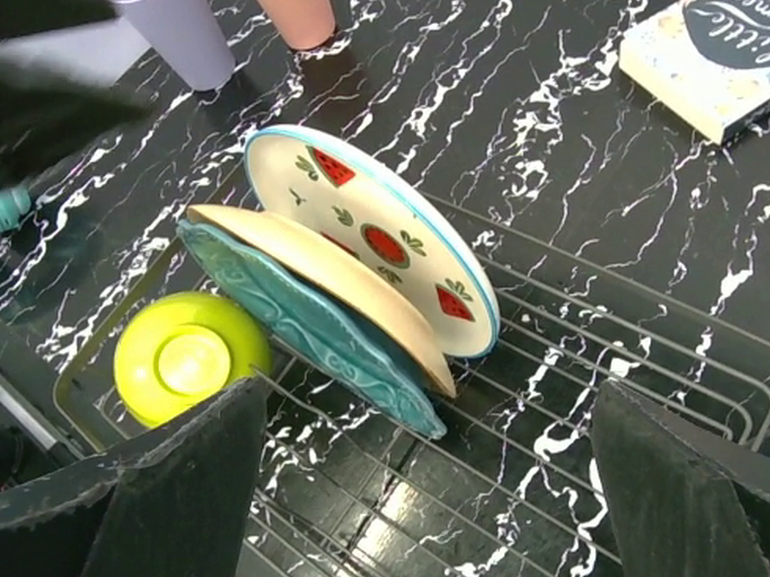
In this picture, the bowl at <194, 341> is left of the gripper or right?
left
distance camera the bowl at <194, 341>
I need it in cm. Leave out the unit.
40.7
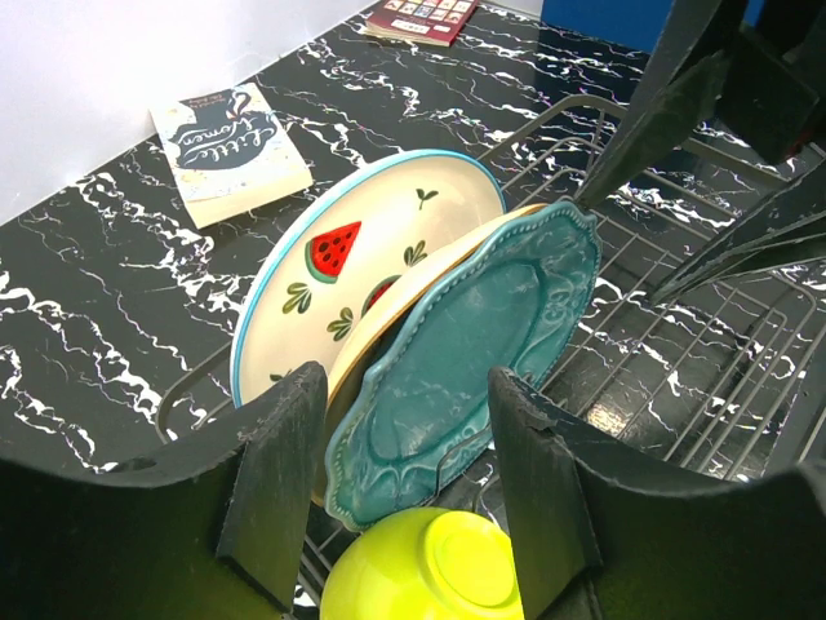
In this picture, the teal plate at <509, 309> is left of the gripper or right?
right
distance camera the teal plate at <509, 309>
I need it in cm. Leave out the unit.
26.5
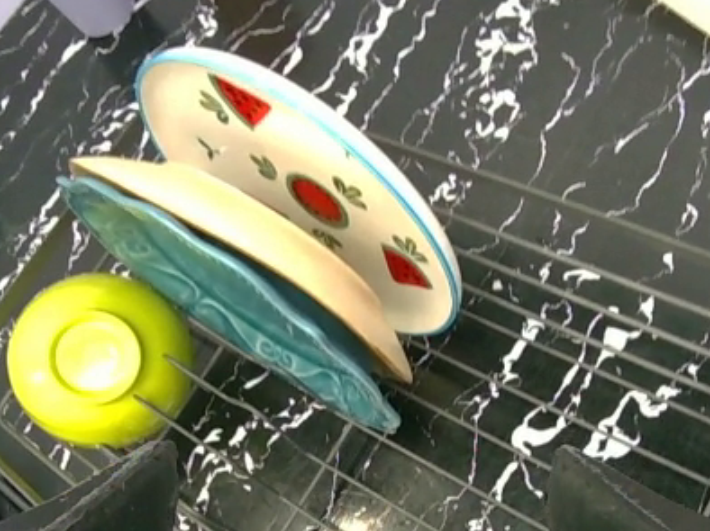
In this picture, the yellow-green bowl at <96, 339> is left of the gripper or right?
left
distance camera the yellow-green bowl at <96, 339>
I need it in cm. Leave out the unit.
39.1
